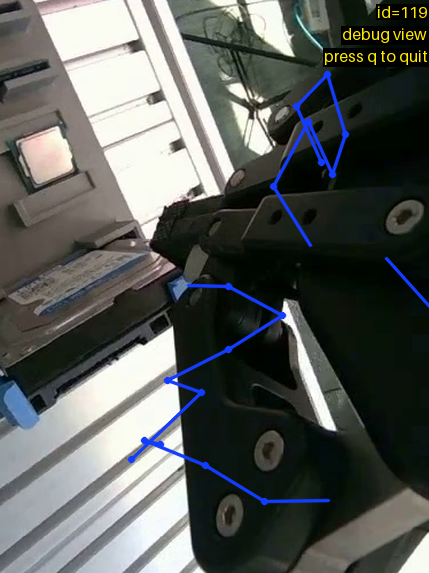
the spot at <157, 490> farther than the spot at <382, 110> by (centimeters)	30.1
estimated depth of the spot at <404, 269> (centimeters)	6.5
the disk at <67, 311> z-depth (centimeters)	18.7
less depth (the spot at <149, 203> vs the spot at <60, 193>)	spot at <60, 193>
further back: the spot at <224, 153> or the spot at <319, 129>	spot at <224, 153>
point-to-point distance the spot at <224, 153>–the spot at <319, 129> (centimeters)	30.0
